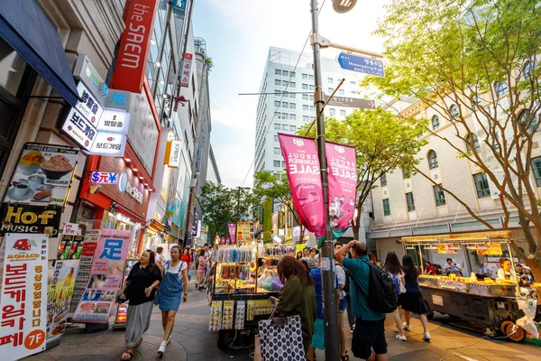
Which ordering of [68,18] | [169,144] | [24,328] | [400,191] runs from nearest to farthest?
[24,328]
[68,18]
[169,144]
[400,191]

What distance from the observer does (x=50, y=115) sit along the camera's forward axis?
4.68 meters

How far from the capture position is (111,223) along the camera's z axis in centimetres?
902

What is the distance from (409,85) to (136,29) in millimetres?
9894

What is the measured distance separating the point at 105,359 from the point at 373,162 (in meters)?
13.5

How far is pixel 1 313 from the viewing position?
9.45 feet

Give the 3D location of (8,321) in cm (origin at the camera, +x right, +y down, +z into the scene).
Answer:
(-305, 164, 296)

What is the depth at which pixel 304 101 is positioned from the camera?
178ft

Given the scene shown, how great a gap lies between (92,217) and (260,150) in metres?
53.7

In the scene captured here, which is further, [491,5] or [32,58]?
[491,5]

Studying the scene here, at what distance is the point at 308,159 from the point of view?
14.6 ft

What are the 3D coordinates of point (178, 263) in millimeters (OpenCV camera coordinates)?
(-2011, 1813, 5578)

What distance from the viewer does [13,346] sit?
294cm

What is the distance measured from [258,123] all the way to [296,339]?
68.4 m

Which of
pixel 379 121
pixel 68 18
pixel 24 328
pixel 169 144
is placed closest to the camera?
pixel 24 328

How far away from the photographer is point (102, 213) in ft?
26.3

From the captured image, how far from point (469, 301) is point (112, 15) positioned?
1269cm

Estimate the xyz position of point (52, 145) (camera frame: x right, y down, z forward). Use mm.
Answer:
(-3669, -585, 4277)

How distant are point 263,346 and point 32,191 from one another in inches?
168

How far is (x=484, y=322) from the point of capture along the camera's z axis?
22.5 ft

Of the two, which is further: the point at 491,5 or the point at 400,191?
the point at 400,191

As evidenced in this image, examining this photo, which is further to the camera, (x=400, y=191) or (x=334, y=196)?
(x=400, y=191)

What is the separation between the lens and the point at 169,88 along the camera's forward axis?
1811cm
